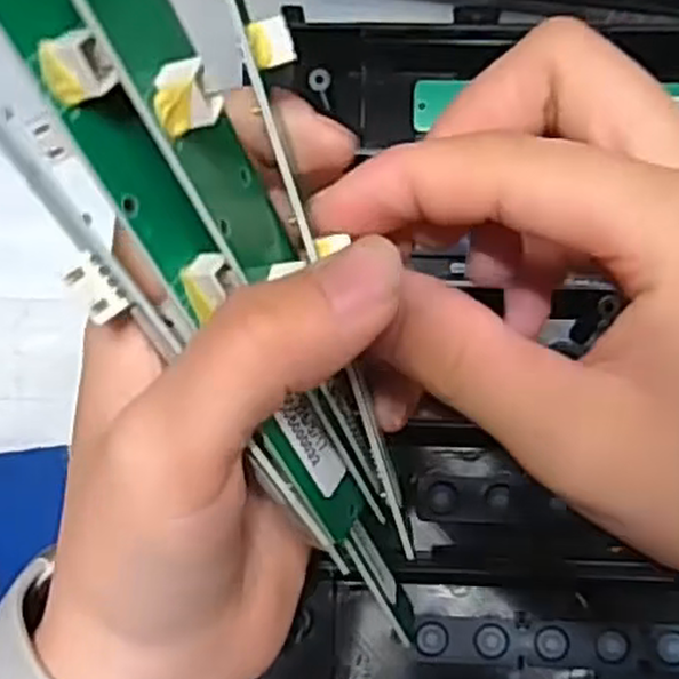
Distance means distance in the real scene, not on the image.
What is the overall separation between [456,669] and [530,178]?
0.649ft

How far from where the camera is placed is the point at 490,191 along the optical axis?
17.0 centimetres

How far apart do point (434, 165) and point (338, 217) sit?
0.022 meters

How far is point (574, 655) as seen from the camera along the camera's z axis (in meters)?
0.295

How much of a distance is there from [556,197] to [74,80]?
0.083m

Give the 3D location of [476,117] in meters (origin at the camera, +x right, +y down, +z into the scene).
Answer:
(0.028, -0.043, 0.187)

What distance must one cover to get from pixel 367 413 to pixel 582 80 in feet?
0.268

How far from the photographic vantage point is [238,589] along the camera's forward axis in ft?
0.606

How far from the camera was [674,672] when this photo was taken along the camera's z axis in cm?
28.9

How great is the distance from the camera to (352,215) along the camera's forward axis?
0.181 meters

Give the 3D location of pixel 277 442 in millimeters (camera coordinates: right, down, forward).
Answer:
(-13, 23, 184)

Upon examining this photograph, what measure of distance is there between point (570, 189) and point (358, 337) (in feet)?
0.156

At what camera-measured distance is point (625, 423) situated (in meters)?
0.161

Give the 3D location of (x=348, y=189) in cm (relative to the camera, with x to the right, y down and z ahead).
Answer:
(0.2, -2.8, 18.1)

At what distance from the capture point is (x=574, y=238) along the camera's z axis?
6.48 inches

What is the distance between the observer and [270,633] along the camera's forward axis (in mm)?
197

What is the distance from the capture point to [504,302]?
222 mm

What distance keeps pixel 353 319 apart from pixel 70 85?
0.184 feet

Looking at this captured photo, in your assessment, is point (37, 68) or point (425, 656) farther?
point (425, 656)
